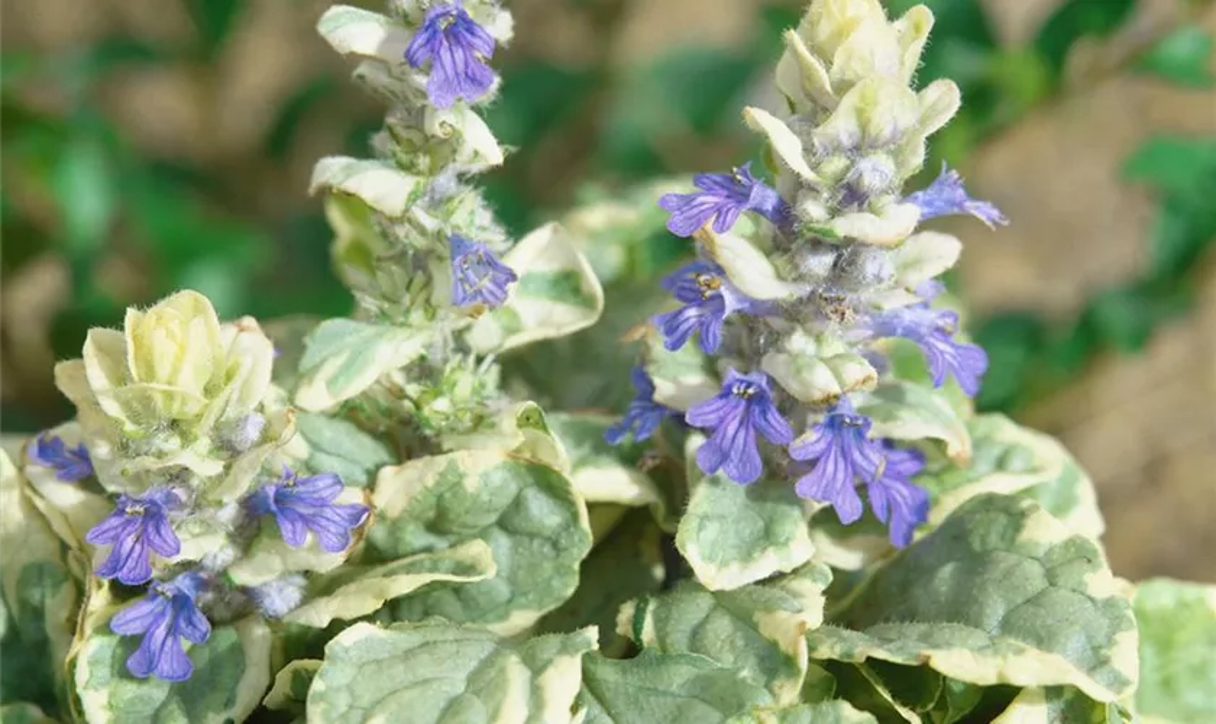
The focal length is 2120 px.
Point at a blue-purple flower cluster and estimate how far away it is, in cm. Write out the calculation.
Location: (762, 400)
Edge pixels: (686, 194), (915, 527)
Size in the image = sqrt((915 - 686)^2 + (527 - 194)^2) = 404 px
Actual size ≈ 4.8 cm
Depth = focal length * actual size / size in the image = 2120 * 4.8 / 404 = 25.2 cm
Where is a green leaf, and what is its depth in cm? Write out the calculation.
Location: (993, 605)
Edge pixels: (811, 632), (1129, 611)
Size in the image = sqrt((1129 - 811)^2 + (632 - 611)^2) = 319 px
Actual size ≈ 3.8 cm
Depth = focal length * actual size / size in the image = 2120 * 3.8 / 319 = 25.3 cm
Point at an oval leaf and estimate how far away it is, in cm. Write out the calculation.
Location: (492, 517)
Edge pixels: (374, 497), (576, 563)
Size in the image = sqrt((576 - 374)^2 + (563 - 497)^2) = 213 px
Actual size ≈ 2.6 cm
Depth = focal length * actual size / size in the image = 2120 * 2.6 / 213 = 25.9 cm
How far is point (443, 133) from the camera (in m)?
0.245
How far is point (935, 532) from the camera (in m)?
0.267
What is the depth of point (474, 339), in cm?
26.7
